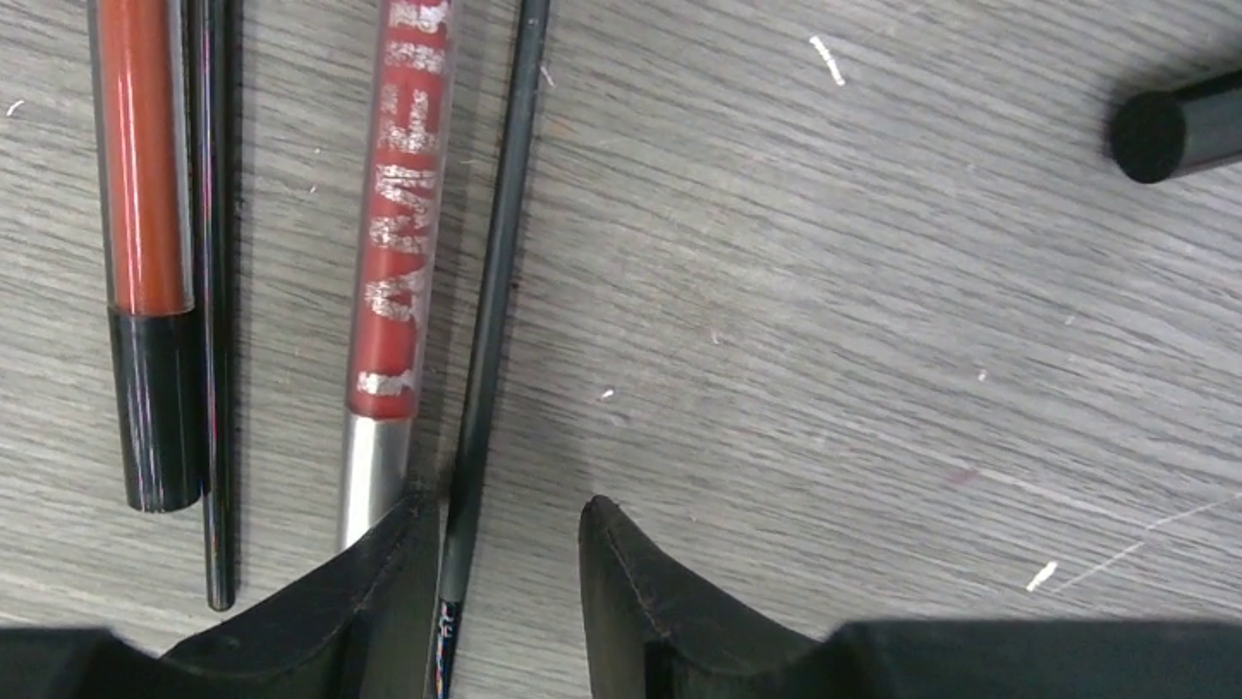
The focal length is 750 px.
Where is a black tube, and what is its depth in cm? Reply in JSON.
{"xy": [1184, 129], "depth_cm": 11.9}
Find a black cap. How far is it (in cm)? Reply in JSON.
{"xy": [158, 413], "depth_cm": 13.4}
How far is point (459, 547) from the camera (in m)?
0.157
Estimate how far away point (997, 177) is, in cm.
13.6
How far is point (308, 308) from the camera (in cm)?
13.9
